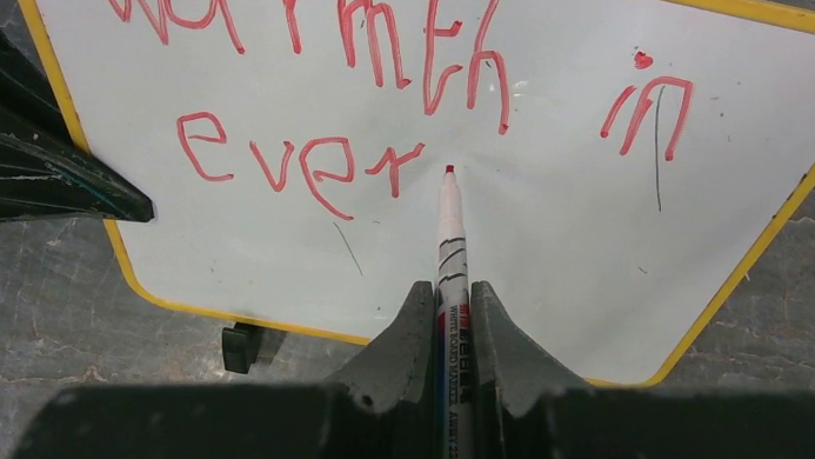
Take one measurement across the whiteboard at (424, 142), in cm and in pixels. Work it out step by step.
Physical span ≈ 29.8 cm
Opposite edges: (53, 84), (798, 202)
Apparent span = sqrt((798 - 53)^2 + (202 - 84)^2) = 754 px
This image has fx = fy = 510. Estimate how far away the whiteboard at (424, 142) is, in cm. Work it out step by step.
Distance = focal length * physical span / apparent span = 510 * 29.8 / 754 = 20.2 cm
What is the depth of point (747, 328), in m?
0.323
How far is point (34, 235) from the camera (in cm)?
30.2
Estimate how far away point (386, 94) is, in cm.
18.9
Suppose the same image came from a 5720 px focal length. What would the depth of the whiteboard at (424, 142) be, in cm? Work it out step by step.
Distance = focal length * physical span / apparent span = 5720 * 29.8 / 754 = 226.1 cm
